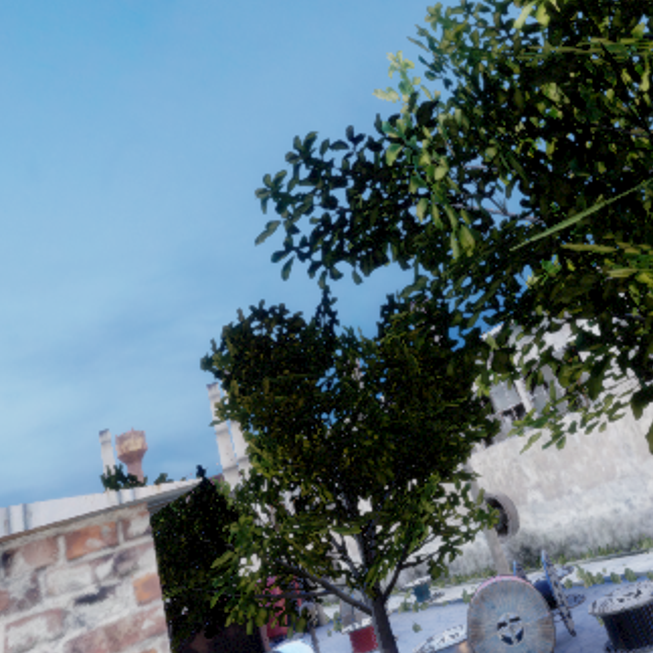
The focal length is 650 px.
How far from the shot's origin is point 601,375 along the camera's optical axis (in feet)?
13.1

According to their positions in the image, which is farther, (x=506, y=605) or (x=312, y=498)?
(x=506, y=605)

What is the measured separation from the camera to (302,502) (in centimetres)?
1312

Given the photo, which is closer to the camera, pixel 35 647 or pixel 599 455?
pixel 35 647

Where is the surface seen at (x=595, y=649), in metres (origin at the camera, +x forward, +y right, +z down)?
(16.51, 6.54, 7.49)

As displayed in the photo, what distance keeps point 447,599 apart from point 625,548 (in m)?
8.83

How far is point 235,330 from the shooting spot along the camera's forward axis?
11542 mm

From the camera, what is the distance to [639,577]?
70.9 feet

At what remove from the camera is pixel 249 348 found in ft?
37.7

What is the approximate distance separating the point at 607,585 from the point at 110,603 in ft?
72.4

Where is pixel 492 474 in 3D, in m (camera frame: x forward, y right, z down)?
(32.23, 8.19, 6.76)

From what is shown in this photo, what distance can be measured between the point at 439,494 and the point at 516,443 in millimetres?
19873

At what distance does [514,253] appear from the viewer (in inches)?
158

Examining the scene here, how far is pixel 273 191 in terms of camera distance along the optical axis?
4.23 m

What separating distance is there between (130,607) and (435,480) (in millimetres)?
6653

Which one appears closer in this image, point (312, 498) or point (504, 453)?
point (312, 498)

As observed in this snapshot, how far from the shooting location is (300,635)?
37.3 metres

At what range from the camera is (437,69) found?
400cm

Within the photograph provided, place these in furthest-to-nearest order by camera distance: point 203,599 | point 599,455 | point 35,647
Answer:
point 599,455 → point 203,599 → point 35,647

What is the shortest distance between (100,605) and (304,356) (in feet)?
23.1

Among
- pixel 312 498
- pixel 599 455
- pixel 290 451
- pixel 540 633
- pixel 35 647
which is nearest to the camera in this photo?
pixel 35 647

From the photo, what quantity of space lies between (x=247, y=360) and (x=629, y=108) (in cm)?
865

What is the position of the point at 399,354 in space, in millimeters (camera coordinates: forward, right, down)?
(10989, 1282, 379)
